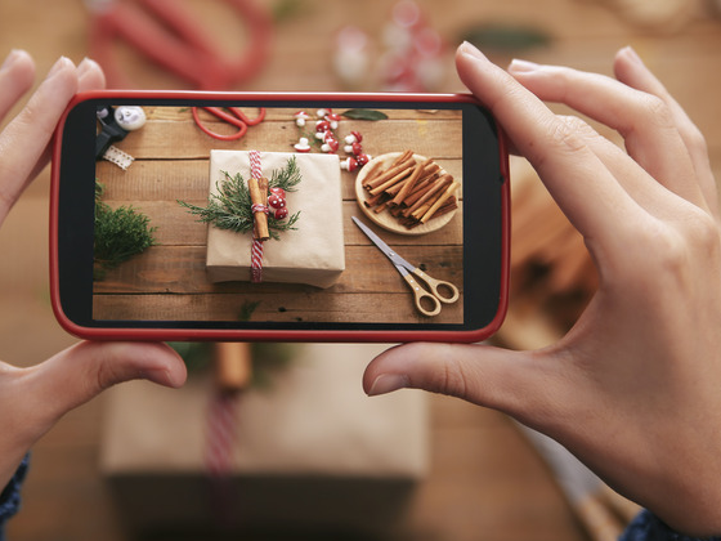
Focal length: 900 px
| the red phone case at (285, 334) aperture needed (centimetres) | 7.8 |
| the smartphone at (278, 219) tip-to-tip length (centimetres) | 14.8 |
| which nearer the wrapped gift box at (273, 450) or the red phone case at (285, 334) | red phone case |
